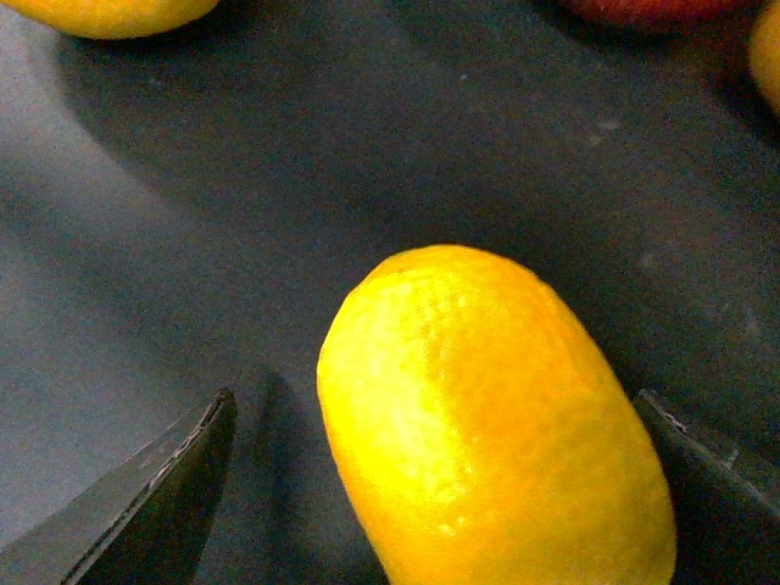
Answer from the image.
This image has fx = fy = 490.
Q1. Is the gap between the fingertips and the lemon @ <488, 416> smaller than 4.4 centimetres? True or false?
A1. True

